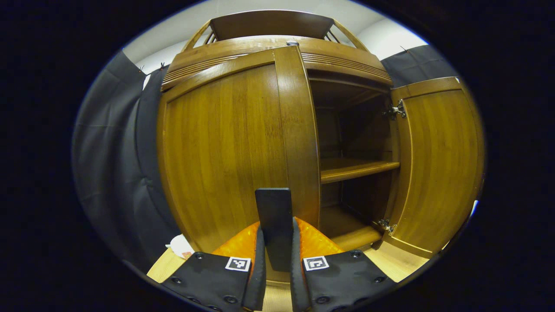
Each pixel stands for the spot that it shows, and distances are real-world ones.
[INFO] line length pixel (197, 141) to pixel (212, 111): 2 inches
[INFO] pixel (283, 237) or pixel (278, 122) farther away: Pixel (278, 122)
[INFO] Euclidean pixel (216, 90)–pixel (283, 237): 9 inches
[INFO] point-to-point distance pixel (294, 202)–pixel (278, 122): 4 inches
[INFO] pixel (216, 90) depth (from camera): 6 inches
